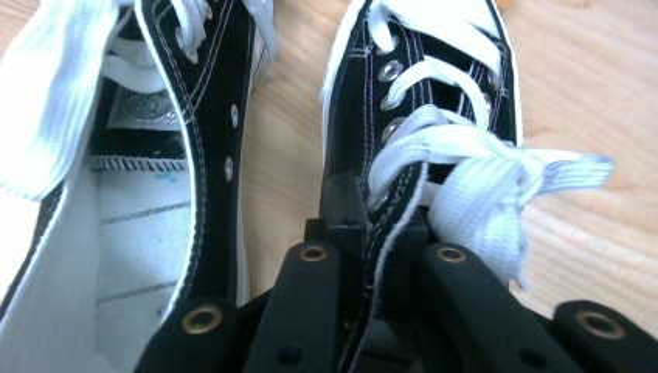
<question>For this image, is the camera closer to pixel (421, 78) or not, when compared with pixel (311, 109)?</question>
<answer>Yes</answer>
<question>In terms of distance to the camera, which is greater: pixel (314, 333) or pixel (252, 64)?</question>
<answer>Checking pixel (314, 333) against pixel (252, 64), the farther from the camera turns out to be pixel (252, 64).</answer>
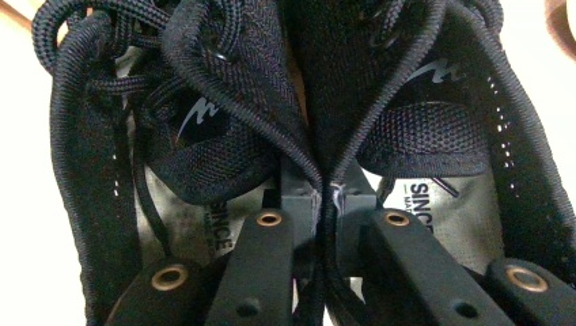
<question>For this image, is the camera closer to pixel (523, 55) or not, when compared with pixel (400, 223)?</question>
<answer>No</answer>
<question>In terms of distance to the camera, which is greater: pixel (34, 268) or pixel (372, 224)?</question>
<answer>Checking pixel (34, 268) against pixel (372, 224), the farther from the camera turns out to be pixel (34, 268).</answer>
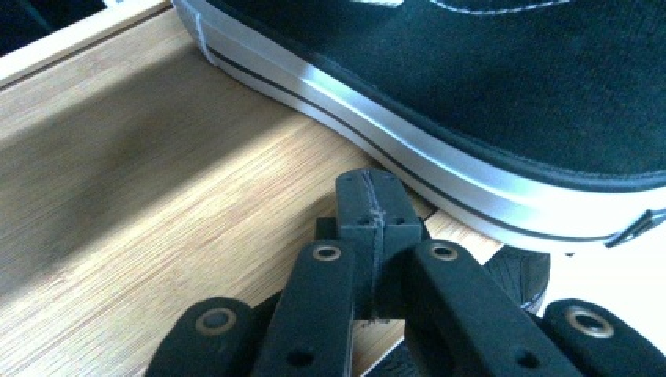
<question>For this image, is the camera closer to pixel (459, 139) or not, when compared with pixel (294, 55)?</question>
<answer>Yes</answer>
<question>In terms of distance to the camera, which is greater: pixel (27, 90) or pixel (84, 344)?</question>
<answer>Checking pixel (27, 90) against pixel (84, 344), the farther from the camera turns out to be pixel (27, 90).</answer>
